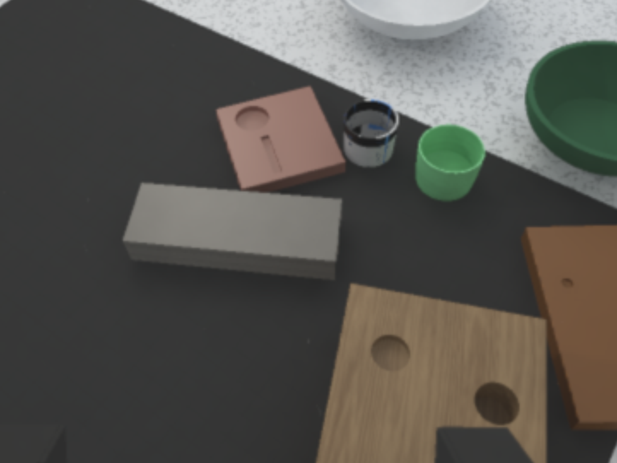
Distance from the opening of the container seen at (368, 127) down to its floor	27 mm
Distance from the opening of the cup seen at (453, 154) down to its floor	28 mm
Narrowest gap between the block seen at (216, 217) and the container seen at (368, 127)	54 mm
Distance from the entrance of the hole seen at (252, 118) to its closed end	6 mm
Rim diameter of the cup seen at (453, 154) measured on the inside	45 mm
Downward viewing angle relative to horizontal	57 degrees
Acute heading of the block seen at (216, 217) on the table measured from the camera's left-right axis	6 degrees
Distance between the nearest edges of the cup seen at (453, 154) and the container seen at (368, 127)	21 mm
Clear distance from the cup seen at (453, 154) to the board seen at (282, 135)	54 mm
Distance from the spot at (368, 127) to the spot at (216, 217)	154 mm
